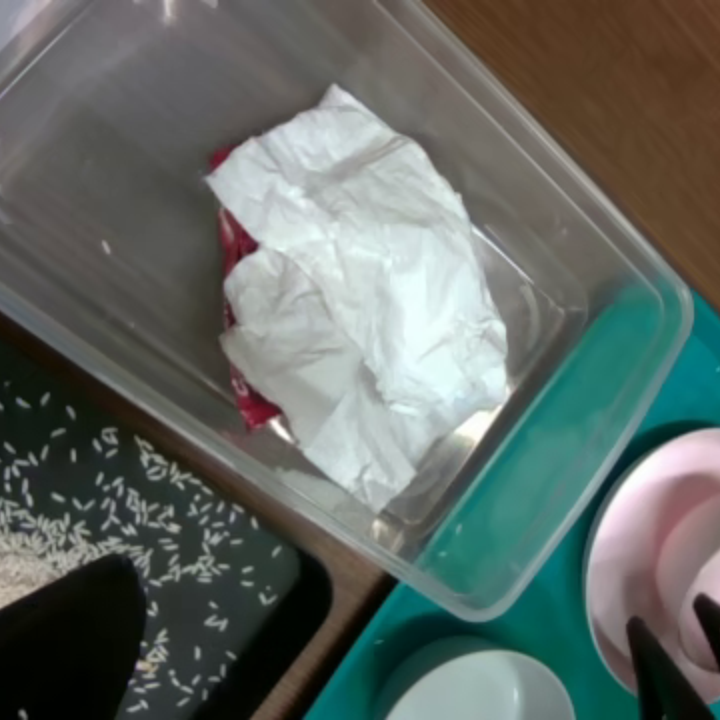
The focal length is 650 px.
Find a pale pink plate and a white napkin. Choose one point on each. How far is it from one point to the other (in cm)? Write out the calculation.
Pale pink plate: pixel (719, 461), depth ≈ 43.9 cm
White napkin: pixel (367, 339), depth ≈ 30.6 cm
Gap in the image plane ≈ 23.3 cm
Depth gap = 43.9 - 30.6 = 13.3 cm
Total distance = sqrt(gap in the image plane^2 + depth gap^2) = sqrt(23.3^2 + 13.3^2) = 26.8 cm
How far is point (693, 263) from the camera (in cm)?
43.9
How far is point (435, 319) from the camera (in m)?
0.329
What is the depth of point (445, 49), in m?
0.267
